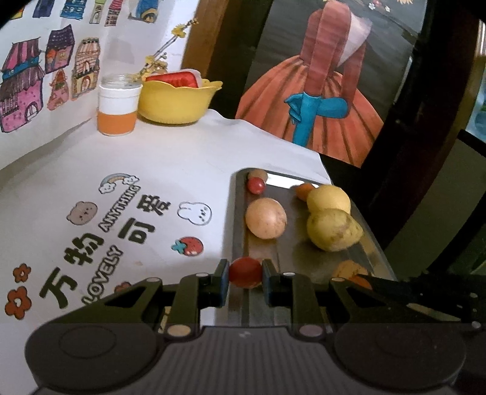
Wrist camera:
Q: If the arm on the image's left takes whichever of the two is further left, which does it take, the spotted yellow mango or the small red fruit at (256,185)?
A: the small red fruit
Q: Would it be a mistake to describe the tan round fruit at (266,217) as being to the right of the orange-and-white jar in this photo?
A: no
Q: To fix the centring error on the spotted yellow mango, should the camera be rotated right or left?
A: right
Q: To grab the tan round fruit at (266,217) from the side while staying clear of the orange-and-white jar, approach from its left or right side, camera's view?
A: right
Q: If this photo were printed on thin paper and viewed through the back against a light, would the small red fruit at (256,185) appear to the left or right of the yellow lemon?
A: right
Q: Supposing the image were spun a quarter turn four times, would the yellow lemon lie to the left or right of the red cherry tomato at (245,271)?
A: right
